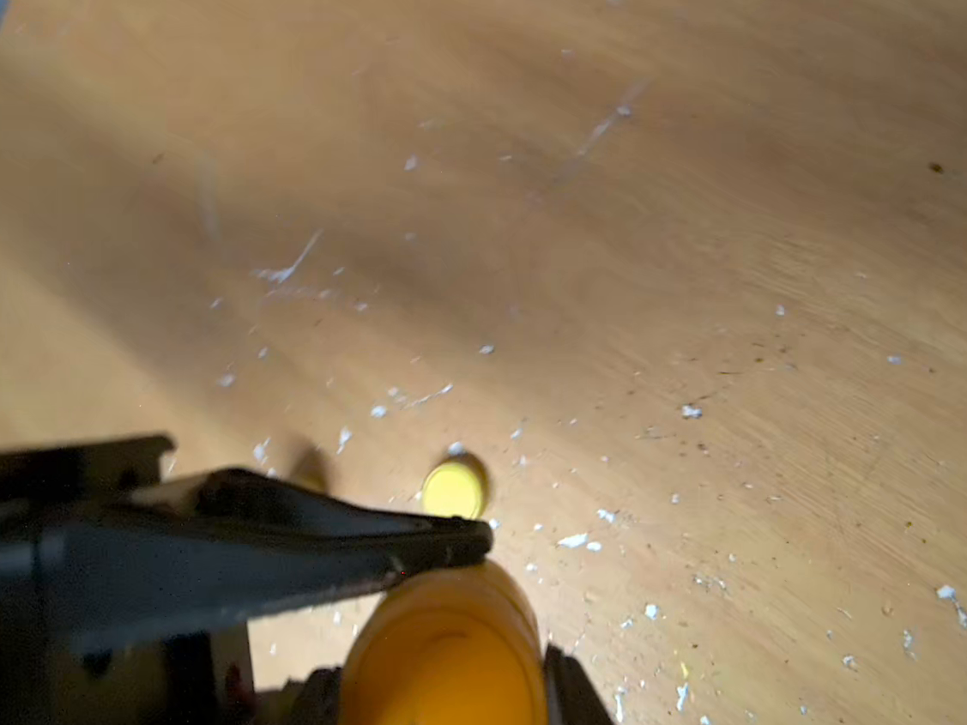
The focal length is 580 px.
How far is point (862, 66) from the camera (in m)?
0.25
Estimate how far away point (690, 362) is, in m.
0.27
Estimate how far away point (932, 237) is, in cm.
24.1
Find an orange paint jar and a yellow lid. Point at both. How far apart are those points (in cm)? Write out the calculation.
Orange paint jar: at (444, 716), depth ≈ 8.4 cm
Yellow lid: at (456, 491), depth ≈ 30.2 cm
Offset across the image ≈ 2.0 cm
Depth offset = 30.2 − 8.4 = 21.8 cm
Straight-line distance = √(offset across the image² + depth offset²) = √(2.0² + 21.8²) = 21.9 cm
